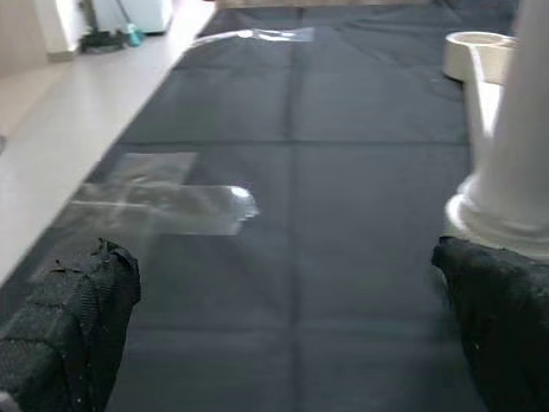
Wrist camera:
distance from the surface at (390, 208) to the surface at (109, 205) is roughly 202 mm
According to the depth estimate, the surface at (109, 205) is 349 mm from the camera.
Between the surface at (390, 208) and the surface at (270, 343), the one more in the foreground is the surface at (270, 343).
